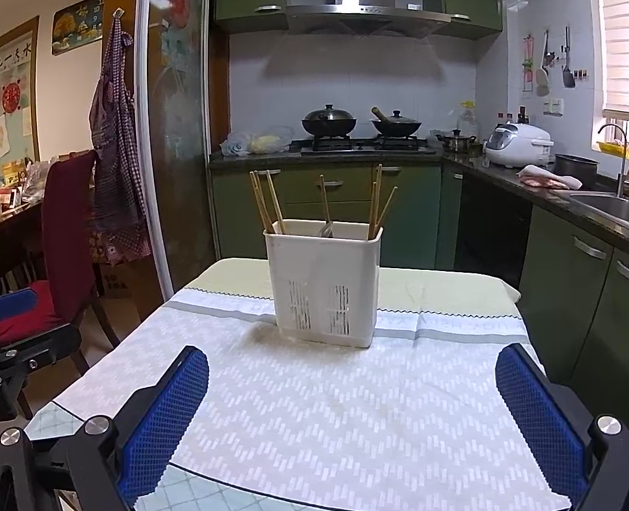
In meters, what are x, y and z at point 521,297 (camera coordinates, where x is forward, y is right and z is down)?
(1.112, 0.738, 0.155)

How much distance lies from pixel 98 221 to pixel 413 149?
67.75 inches

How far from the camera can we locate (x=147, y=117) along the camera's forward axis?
41.82 inches

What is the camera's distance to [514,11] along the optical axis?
154.5 cm

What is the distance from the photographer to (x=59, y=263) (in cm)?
100.5

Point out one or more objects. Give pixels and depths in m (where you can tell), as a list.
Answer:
- chopsticks (275, 203)
- red-cushioned chair (57, 271): 0.990 m

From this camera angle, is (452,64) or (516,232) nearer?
(516,232)

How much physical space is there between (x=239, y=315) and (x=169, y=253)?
0.917 meters

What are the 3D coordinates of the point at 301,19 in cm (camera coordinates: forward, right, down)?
(171.2, -10.5, -134.8)

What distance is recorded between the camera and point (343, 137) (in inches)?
81.46

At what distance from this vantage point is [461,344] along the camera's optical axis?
0.452 meters

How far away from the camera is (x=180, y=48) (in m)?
1.347

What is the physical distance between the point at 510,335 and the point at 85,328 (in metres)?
2.116

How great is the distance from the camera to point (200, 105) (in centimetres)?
173.4

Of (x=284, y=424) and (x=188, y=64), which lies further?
(x=188, y=64)

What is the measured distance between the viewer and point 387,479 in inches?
10.86

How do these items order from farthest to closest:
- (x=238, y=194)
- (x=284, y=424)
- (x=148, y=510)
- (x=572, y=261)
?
(x=238, y=194) → (x=572, y=261) → (x=284, y=424) → (x=148, y=510)

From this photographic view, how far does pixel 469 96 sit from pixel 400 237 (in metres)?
1.217
